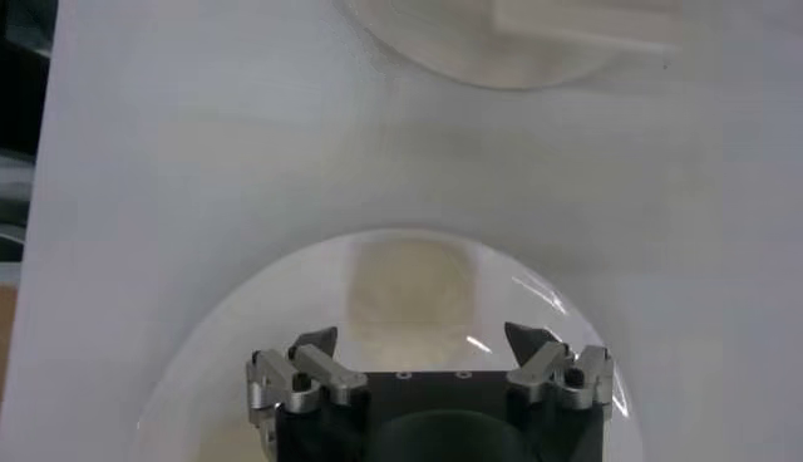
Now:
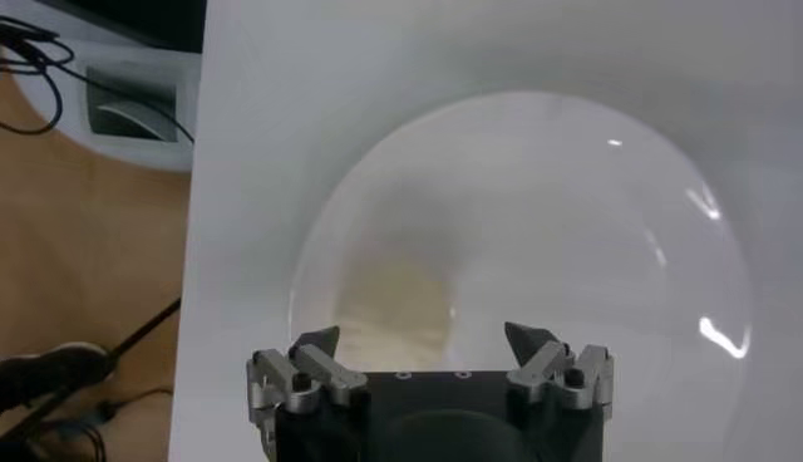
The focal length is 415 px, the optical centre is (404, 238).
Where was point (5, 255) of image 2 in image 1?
out of view
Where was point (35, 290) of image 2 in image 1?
out of view
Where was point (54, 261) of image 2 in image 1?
out of view
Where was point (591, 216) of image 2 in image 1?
[467, 345]
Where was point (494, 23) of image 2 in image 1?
[348, 159]
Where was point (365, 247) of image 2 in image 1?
[220, 410]
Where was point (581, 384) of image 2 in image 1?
on the gripper
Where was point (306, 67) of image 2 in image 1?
[150, 216]
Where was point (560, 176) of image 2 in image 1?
[428, 307]
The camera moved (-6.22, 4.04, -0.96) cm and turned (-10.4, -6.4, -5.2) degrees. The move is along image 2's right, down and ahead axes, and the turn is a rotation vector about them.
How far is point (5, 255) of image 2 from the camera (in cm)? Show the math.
Same point in image 1: out of view, so can't triangulate
Estimated depth: about 101.6 cm
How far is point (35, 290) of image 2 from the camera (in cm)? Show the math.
Same point in image 1: out of view, so can't triangulate
Estimated depth: about 102.5 cm
